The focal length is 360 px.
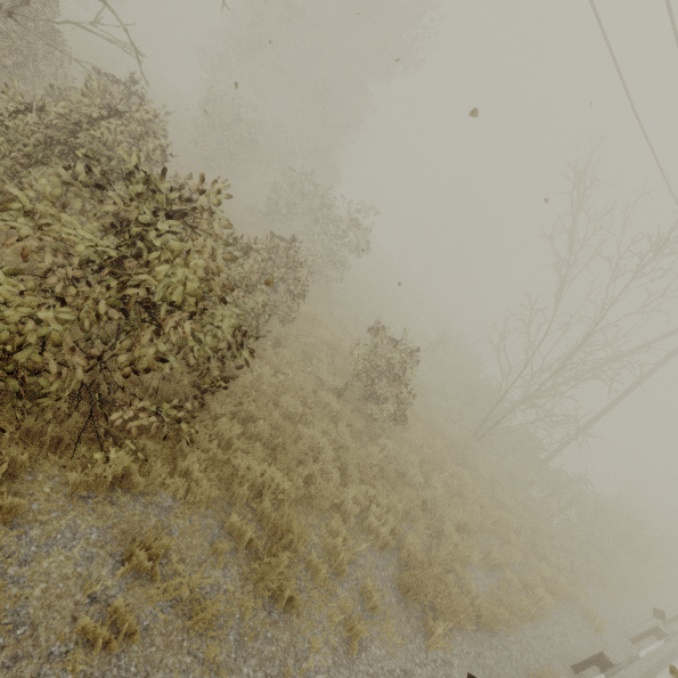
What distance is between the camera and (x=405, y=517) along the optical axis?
7915 millimetres

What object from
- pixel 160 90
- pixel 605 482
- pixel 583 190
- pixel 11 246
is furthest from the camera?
pixel 605 482

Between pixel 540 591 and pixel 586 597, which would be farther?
pixel 586 597

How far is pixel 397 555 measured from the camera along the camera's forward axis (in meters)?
6.62

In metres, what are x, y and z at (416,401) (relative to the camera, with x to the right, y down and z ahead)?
(2.67, 2.18, 12.61)

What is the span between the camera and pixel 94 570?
348cm

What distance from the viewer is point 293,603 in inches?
174

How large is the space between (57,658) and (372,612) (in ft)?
12.9

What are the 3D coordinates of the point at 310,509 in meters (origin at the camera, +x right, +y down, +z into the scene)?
(-0.49, 2.92, 6.16)

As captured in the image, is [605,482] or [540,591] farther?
[605,482]

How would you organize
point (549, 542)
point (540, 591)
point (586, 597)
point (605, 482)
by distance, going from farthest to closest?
1. point (605, 482)
2. point (549, 542)
3. point (586, 597)
4. point (540, 591)

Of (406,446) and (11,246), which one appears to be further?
(406,446)

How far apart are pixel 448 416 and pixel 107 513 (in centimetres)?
1325

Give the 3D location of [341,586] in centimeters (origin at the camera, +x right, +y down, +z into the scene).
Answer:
(3, 362, 528)

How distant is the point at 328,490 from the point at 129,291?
4.50 meters

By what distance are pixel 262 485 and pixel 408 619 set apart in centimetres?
307

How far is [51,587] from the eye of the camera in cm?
318

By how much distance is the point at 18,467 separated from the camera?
3.69 m

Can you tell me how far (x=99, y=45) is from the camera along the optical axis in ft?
89.3

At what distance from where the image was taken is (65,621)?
3071mm

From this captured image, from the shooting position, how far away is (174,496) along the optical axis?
185 inches
